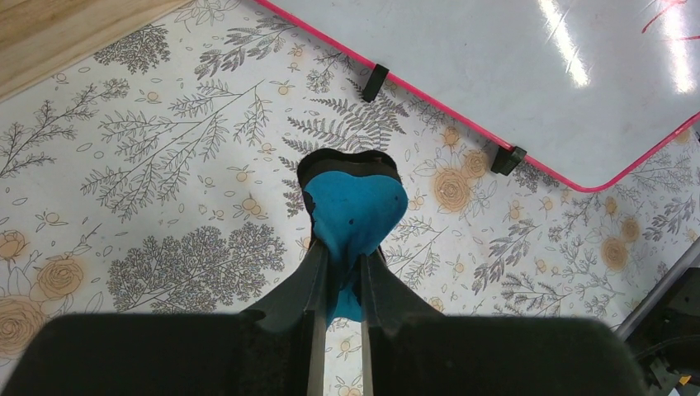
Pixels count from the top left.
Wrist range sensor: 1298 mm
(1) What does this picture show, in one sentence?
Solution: It shows a gripper's dark fingers at a blue and black object over a flower-patterned surface, with part of a whiteboard nearby.
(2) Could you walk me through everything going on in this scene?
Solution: A dark gripper is in front of a blue object with a black backing, above a pale surface printed with flowers and leaves. At the upper right is a shiny white board with a pinkish-red edge, two black clip-like pieces and some red marks. A piece of light wood shows in the top left corner, and some dark equipment is at the lower right.
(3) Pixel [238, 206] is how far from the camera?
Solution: 294 millimetres
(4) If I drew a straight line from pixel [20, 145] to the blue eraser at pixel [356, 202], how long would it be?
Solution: 281 millimetres
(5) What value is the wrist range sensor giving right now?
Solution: 1298 mm
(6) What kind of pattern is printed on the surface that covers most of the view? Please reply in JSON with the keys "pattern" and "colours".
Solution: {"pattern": "flowers and leafy sprigs", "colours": ["white", "grey", "orange-tan"]}
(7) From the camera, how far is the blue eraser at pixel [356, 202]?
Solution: 121 millimetres
